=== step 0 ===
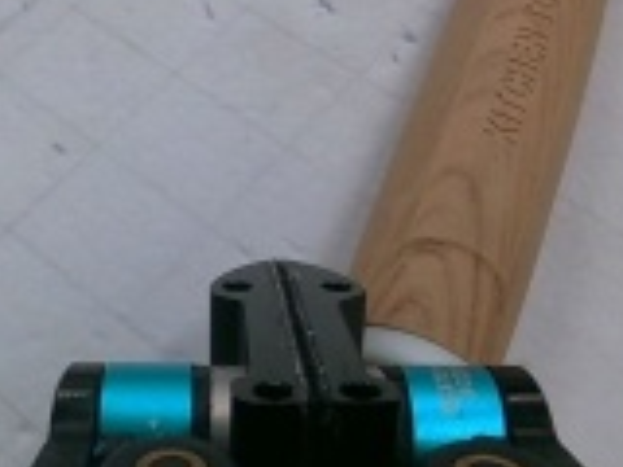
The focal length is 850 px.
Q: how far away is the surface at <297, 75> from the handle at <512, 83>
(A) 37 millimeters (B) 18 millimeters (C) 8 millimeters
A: (A)
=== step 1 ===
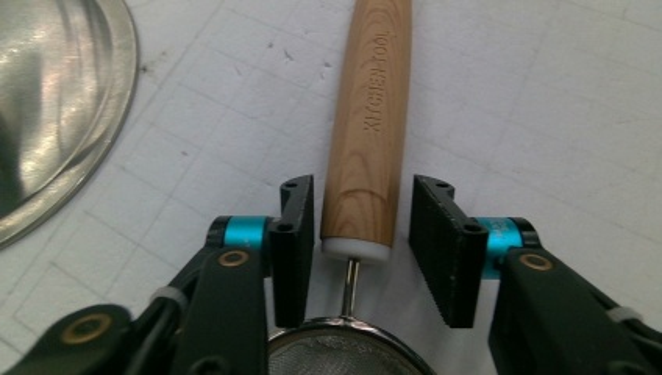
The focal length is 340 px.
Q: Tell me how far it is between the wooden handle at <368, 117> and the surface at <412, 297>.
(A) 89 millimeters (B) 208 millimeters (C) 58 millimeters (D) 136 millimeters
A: (C)
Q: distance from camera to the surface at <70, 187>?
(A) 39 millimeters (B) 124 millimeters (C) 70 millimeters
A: (B)
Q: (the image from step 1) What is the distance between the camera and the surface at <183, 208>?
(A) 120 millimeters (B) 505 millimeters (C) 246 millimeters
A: (A)
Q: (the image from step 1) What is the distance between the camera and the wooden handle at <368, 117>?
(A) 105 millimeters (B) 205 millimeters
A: (A)
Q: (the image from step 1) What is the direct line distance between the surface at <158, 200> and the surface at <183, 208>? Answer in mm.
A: 10 millimeters.
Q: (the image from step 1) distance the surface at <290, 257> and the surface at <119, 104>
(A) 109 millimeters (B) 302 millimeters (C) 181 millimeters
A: (A)
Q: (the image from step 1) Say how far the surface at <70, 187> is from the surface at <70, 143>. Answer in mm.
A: 18 millimeters.
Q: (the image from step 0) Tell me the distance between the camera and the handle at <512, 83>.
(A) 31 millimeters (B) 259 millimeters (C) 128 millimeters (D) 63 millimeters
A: (C)
